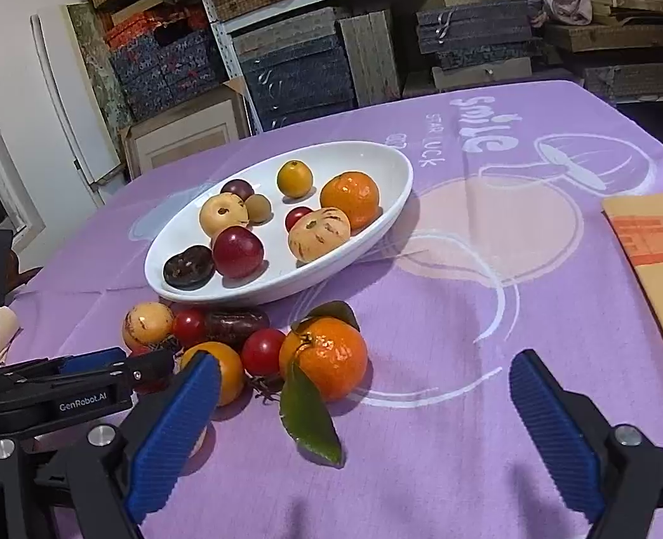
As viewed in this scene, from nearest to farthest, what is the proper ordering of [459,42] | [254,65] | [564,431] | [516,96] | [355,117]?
1. [564,431]
2. [516,96]
3. [355,117]
4. [459,42]
5. [254,65]

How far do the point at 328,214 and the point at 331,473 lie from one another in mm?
173

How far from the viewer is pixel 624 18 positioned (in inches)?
30.86

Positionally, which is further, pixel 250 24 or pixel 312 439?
pixel 250 24

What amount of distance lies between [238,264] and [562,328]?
0.747ft

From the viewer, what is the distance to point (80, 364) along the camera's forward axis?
24.0 centimetres

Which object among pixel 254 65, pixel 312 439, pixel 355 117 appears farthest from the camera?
pixel 254 65

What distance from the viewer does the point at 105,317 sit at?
1.158 ft

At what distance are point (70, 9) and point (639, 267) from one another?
201.7 cm

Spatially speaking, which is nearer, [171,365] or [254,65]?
[171,365]

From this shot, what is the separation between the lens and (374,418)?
0.619ft

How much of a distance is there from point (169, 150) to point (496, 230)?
1.504m

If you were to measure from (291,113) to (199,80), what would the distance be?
43.8 cm

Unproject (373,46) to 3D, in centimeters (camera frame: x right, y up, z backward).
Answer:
(13.4, 78.3, -120.3)

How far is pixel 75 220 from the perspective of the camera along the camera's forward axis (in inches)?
53.54

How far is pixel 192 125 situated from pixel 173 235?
1.194 metres

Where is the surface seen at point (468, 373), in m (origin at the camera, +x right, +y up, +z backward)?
(0.071, -0.055, -0.190)

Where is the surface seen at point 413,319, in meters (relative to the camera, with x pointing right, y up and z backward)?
(0.049, -0.031, -0.234)

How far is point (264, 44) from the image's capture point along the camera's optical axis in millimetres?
1260

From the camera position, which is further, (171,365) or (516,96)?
(516,96)

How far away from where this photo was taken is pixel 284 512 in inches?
6.26

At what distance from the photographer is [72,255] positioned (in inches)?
21.88

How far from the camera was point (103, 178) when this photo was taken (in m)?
1.474
